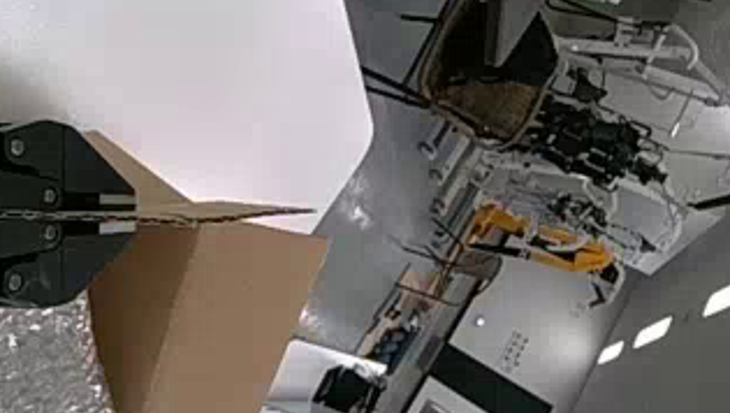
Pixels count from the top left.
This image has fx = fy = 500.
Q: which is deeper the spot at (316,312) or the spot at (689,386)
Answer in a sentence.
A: The farther one is the spot at (689,386).
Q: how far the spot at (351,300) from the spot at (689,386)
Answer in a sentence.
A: My estimate is 11.1 ft.
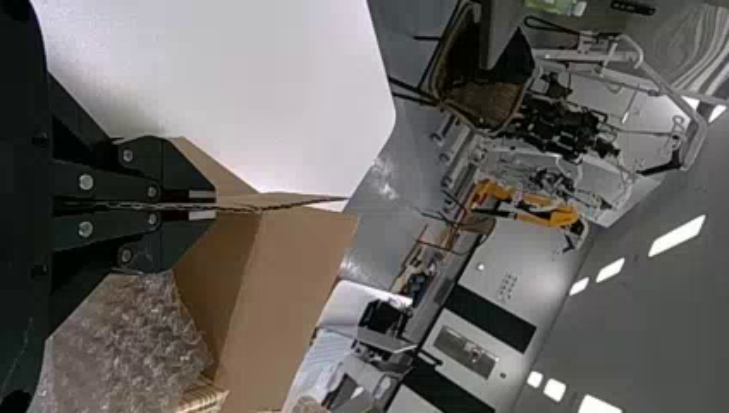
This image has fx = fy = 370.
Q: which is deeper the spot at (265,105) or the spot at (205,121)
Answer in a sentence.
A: The farther one is the spot at (265,105).
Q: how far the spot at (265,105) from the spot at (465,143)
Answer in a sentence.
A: My estimate is 13.5 ft.
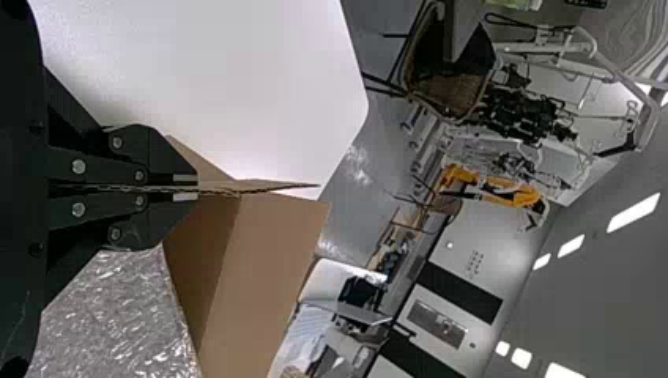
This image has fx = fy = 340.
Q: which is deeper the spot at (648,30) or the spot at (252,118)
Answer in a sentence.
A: The farther one is the spot at (648,30).
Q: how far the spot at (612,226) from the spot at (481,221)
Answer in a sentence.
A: My estimate is 11.4 ft.
